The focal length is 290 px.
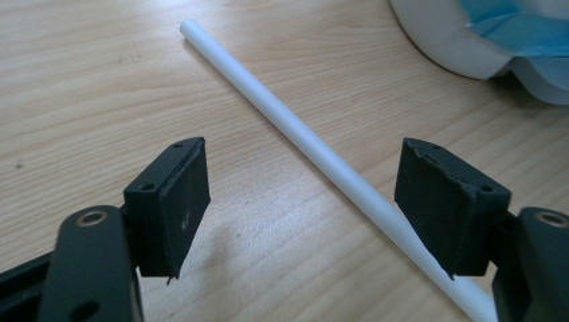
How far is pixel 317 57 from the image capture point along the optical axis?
0.194m

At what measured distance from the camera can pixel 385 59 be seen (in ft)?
0.650

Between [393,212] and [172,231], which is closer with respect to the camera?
[172,231]

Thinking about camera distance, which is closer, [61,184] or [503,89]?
[61,184]

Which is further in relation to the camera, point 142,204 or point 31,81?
point 31,81

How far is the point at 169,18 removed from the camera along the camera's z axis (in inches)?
7.91

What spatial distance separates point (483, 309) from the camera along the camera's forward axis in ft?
0.379

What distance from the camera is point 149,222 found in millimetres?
72

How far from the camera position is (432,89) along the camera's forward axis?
0.616ft

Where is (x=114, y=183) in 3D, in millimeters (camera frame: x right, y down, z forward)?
(-82, 11, 140)

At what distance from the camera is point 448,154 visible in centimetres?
9.0

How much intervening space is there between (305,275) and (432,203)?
64 mm

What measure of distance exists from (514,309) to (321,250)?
76mm

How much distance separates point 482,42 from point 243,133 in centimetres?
14.8

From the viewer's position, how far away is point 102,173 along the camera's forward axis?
14.1 cm

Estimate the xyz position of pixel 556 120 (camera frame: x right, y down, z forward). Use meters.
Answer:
(0.172, -0.026, 0.183)

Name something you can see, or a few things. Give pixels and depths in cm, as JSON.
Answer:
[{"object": "tube", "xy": [316, 144], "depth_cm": 15.1}]

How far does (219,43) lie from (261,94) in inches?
2.31
